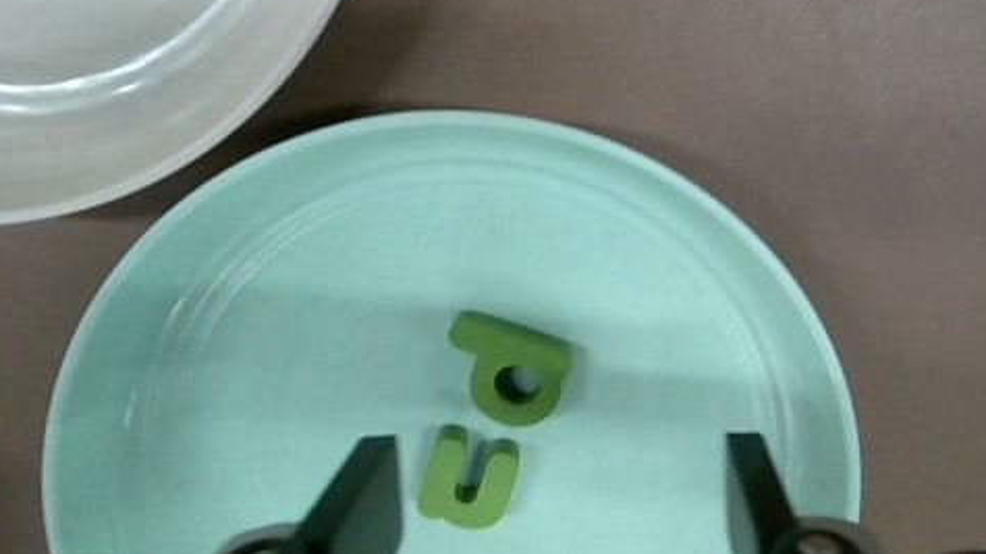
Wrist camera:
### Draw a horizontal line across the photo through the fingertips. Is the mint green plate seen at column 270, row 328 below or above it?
above

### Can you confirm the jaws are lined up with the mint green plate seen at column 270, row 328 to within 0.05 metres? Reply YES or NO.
NO

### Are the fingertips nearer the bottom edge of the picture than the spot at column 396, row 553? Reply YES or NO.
NO

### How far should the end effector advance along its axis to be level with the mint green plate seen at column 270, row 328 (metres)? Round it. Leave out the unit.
0.05

